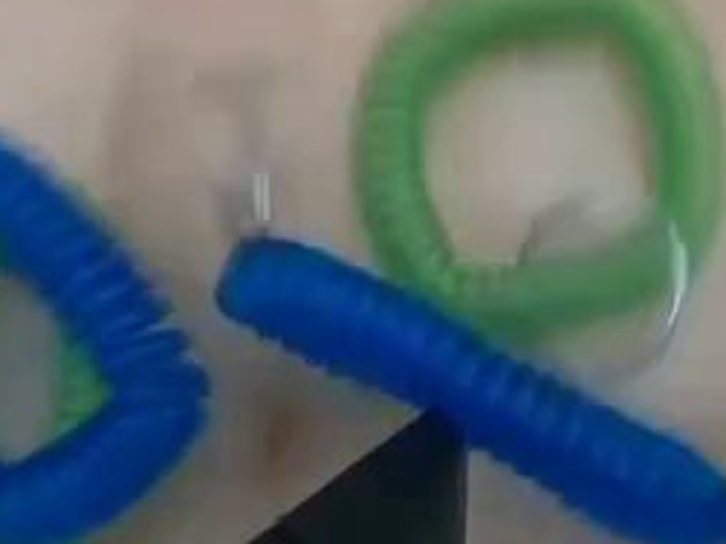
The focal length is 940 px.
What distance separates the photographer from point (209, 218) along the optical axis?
128 millimetres

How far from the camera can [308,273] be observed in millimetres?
109

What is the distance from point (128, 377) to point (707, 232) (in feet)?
0.24

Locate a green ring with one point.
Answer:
(533, 134)

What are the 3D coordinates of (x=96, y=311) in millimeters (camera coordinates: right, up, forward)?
(-28, -4, 106)

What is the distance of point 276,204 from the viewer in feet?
0.42

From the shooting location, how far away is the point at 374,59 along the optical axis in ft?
0.42

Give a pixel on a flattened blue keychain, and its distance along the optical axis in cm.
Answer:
(472,400), 10.3 cm

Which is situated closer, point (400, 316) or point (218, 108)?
point (400, 316)

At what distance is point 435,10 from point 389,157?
2.3 centimetres

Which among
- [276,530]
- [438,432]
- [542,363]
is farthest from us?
[542,363]

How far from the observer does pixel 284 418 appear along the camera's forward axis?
0.404ft

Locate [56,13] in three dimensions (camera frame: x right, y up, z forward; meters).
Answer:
(-0.040, 0.034, 0.134)

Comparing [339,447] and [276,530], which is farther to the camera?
[339,447]

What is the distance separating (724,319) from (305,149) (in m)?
0.06

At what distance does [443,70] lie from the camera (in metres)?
0.13

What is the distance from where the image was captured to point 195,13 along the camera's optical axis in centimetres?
13.2

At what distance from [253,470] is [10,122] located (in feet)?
0.18

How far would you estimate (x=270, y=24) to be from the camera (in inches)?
5.15
